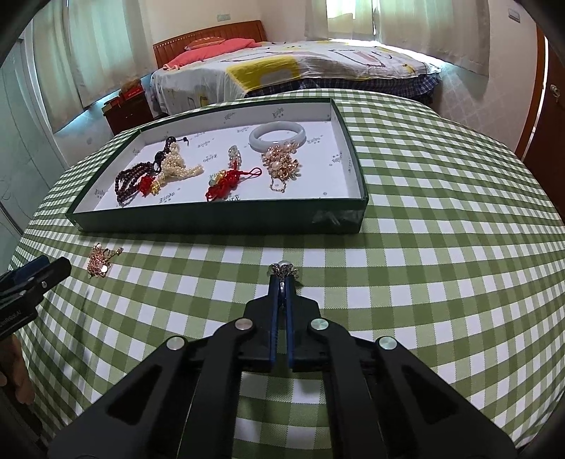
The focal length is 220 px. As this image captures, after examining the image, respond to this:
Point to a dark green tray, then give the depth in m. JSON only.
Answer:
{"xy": [212, 222], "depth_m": 0.156}

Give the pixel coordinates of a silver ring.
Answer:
(283, 271)

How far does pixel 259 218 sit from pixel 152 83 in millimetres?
2354

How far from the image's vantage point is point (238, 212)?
143mm

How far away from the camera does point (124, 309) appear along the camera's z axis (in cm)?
12.9

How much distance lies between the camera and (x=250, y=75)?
18.73 inches

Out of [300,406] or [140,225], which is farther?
[140,225]

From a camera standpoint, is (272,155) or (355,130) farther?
(355,130)

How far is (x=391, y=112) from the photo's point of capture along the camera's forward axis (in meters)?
0.289

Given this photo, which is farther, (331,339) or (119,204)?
(119,204)

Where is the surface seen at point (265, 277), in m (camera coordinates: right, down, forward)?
(-0.011, 0.033, 0.141)

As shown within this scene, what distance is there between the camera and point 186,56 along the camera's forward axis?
1.428m

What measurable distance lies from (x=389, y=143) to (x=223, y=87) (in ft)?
1.544

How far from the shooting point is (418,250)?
0.139 m

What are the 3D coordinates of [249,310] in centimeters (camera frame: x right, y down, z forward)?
(-1.4, 3.6, 9.0)

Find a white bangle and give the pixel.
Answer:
(277, 136)

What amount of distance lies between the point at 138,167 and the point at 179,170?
9.6 cm

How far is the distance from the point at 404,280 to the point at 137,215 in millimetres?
212

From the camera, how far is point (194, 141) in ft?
0.946

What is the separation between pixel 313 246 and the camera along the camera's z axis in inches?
6.00
